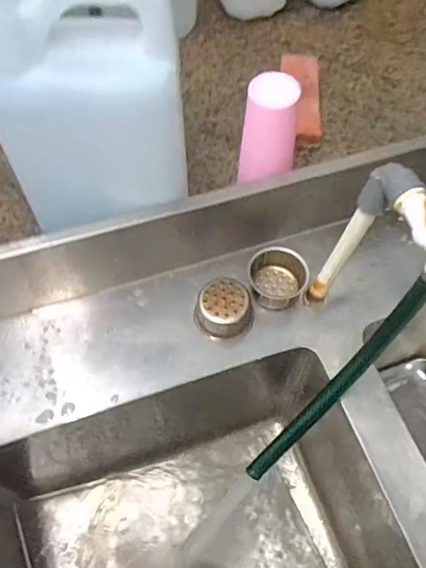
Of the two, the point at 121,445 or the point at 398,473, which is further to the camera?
the point at 121,445

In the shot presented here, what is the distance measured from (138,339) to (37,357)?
126 millimetres

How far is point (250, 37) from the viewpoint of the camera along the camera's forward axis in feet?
2.976

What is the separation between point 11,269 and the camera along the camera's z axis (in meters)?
0.584

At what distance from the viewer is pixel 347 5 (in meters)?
0.944

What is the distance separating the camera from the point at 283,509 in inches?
31.30

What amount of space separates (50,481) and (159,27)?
68.1 centimetres

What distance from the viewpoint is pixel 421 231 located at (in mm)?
431

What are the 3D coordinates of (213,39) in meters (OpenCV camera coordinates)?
(0.000, -0.416, 0.892)

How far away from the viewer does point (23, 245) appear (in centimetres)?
57.3

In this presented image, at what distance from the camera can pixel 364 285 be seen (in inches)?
26.24

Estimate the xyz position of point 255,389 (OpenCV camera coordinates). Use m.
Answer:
(0.078, 0.196, 0.929)

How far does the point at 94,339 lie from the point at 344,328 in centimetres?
31.6

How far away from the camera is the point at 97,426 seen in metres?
0.840

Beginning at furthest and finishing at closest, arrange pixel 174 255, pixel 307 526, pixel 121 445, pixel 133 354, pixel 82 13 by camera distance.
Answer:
pixel 121 445, pixel 307 526, pixel 174 255, pixel 133 354, pixel 82 13

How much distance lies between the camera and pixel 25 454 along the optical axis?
77.5cm

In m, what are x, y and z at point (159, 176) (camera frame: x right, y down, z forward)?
(-0.058, -0.115, 0.556)

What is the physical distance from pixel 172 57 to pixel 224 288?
263 mm

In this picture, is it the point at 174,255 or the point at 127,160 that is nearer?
the point at 127,160

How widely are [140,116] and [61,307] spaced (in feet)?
0.913

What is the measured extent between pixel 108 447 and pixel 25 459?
13.7 centimetres

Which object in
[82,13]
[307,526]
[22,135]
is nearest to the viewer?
[82,13]

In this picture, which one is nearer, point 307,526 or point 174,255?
point 174,255
